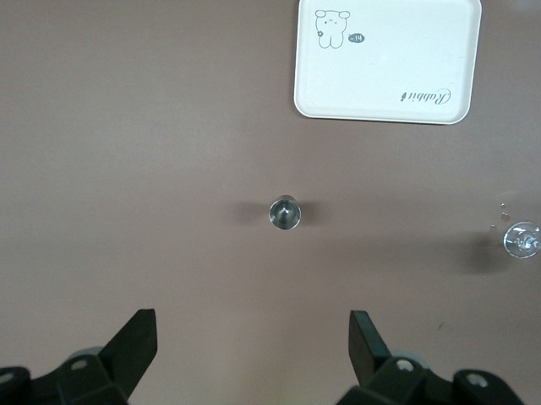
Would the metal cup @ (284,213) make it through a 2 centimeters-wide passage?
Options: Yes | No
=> No
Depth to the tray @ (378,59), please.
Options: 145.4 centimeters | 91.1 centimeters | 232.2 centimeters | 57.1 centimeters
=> 57.1 centimeters
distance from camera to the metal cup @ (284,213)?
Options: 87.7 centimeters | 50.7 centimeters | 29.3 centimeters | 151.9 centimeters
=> 50.7 centimeters
